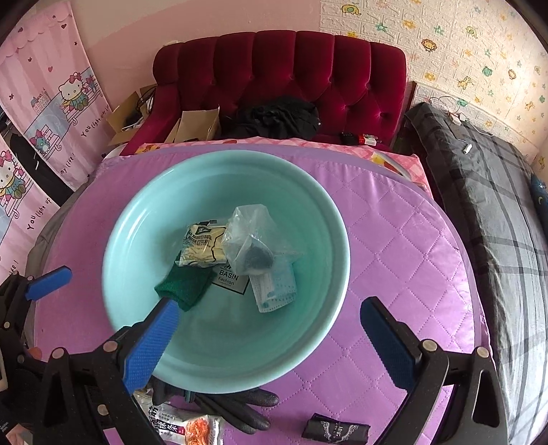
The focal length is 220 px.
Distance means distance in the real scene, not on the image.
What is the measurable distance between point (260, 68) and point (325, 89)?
12.17 inches

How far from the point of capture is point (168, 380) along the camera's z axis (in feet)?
0.450

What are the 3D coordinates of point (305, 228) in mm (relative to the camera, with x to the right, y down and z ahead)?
(36, 7, 250)

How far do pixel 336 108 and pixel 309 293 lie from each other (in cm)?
95.5

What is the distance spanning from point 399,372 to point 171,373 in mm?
175

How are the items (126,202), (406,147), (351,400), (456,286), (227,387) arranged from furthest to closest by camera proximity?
(406,147) → (126,202) → (456,286) → (351,400) → (227,387)

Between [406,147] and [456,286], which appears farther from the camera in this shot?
[406,147]

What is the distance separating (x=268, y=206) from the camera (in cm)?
28.9

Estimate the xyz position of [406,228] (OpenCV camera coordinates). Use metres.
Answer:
(0.206, 0.006, 0.300)

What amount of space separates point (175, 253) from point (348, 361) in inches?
10.89

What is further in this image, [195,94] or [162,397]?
[195,94]

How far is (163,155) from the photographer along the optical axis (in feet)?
1.372

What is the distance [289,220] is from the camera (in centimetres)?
27.4

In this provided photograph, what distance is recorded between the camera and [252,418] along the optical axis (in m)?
0.171

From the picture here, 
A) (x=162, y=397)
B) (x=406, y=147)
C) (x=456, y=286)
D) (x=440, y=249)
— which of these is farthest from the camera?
(x=406, y=147)

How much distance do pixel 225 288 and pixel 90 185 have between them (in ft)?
1.418

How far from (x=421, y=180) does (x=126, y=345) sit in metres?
0.508

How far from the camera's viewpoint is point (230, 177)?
0.285 metres

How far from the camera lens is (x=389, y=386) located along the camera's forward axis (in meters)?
0.188

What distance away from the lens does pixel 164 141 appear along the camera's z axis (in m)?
0.886

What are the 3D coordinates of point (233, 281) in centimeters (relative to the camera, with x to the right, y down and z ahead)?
(-5.3, 7.7, 28.0)

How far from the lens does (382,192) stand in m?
0.340

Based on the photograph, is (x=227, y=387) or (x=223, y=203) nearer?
(x=227, y=387)
